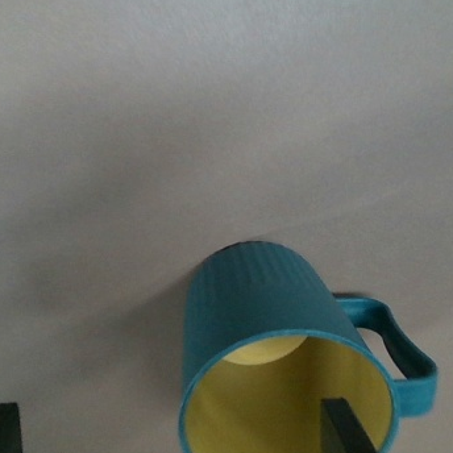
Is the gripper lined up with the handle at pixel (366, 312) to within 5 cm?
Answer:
No
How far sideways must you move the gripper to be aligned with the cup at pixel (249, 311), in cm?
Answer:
It's 2.8 cm right.
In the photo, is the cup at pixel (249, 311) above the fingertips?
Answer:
Yes.
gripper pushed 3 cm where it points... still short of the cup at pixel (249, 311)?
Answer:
Yes
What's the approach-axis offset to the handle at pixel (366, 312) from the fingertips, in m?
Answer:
Estimated 0.121 m.
